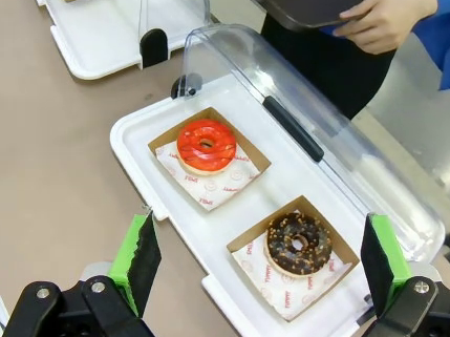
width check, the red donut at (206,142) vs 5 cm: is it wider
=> Yes.
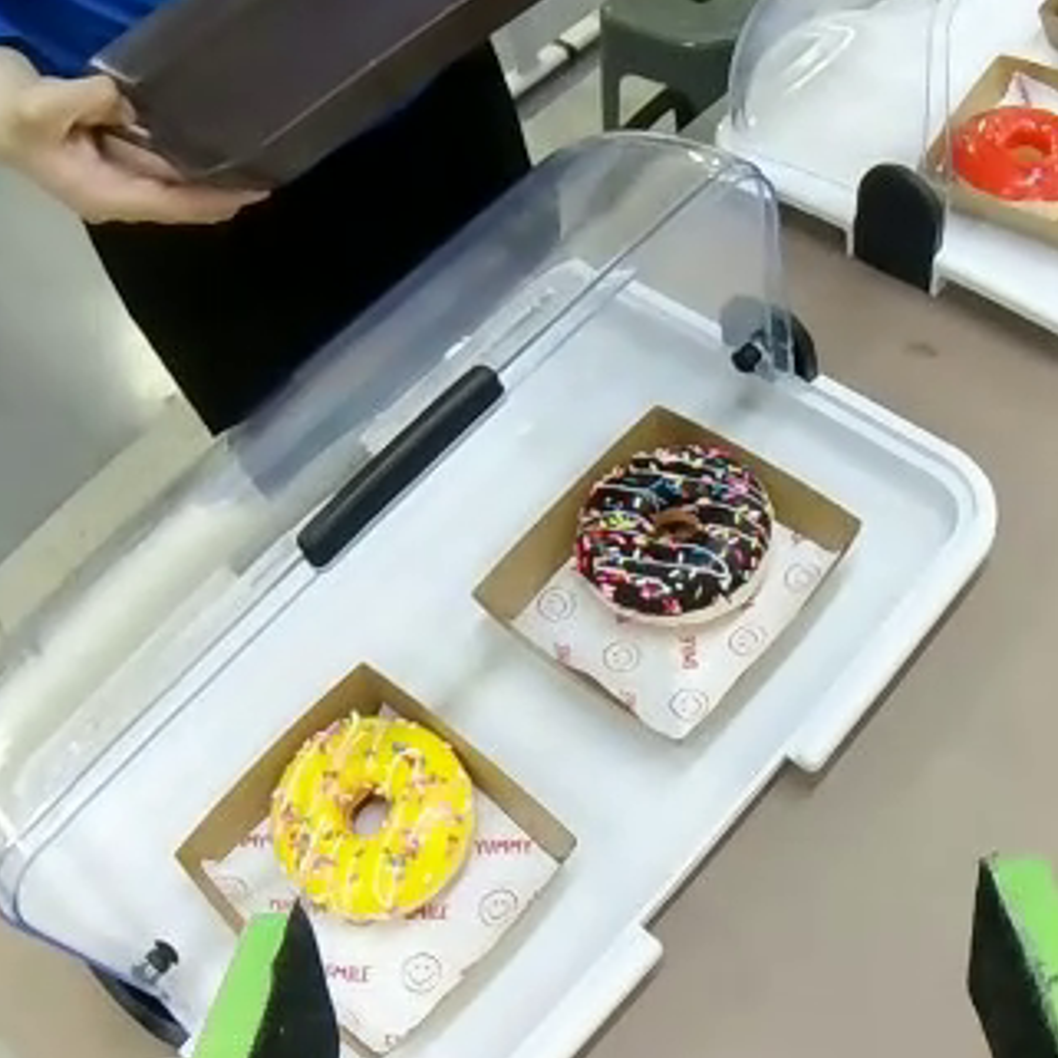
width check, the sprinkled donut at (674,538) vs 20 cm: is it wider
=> No.
